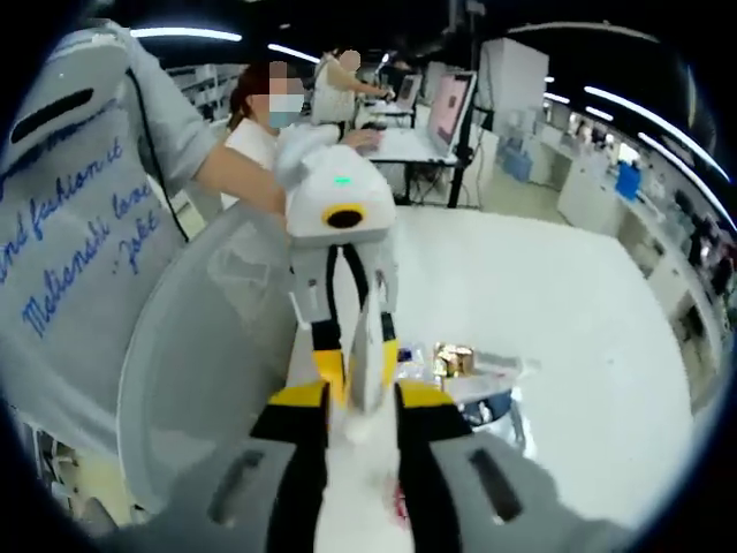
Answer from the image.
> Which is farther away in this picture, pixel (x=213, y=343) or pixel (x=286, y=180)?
pixel (x=213, y=343)
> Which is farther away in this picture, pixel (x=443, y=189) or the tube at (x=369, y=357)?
pixel (x=443, y=189)
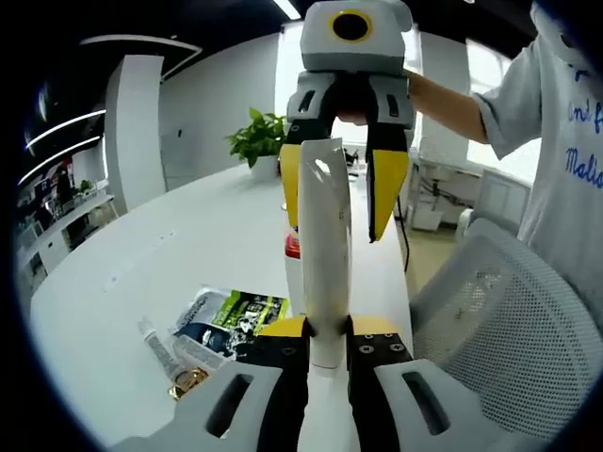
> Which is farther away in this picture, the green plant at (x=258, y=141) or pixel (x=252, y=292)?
green plant at (x=258, y=141)
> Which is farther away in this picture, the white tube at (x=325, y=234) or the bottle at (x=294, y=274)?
bottle
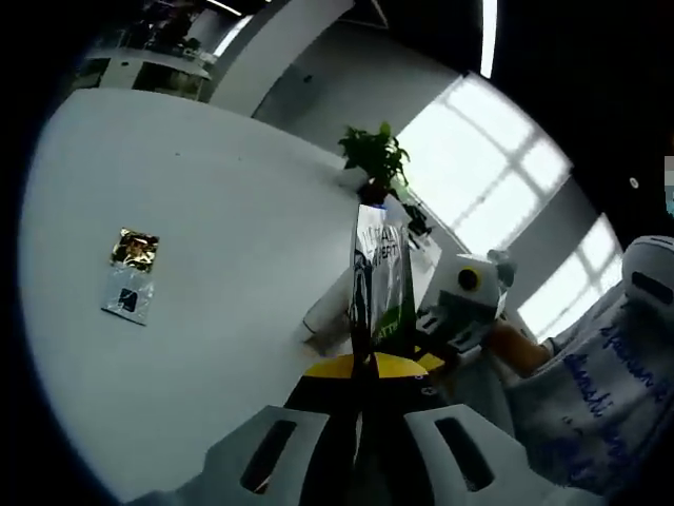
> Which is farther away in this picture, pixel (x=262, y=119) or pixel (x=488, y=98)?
pixel (x=262, y=119)
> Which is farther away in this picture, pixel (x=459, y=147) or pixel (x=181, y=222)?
pixel (x=459, y=147)
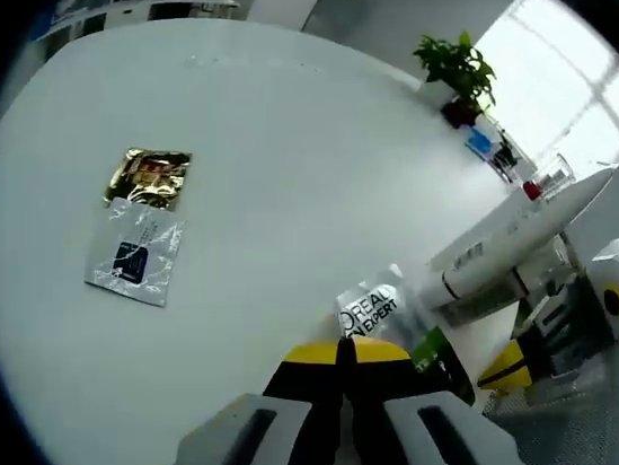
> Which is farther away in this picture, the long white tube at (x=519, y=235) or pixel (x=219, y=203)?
pixel (x=219, y=203)
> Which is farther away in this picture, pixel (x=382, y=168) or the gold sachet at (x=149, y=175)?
pixel (x=382, y=168)
